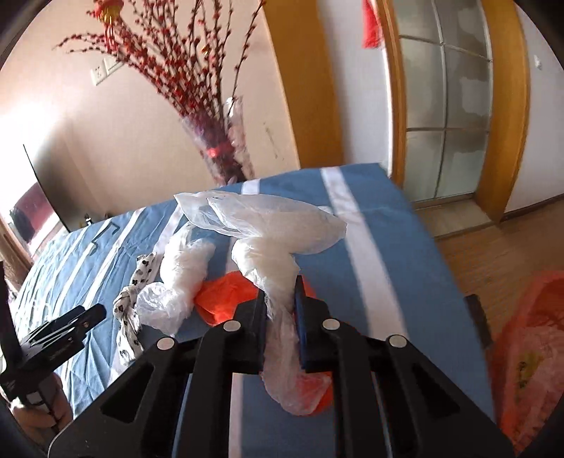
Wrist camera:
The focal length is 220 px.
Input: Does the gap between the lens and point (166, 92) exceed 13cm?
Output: yes
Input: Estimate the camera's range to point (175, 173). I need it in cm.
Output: 76.4
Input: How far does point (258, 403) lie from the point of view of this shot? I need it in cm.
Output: 12.1
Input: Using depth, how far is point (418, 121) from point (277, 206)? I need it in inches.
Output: 45.4
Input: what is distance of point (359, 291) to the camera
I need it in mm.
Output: 176
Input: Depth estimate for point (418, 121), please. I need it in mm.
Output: 868
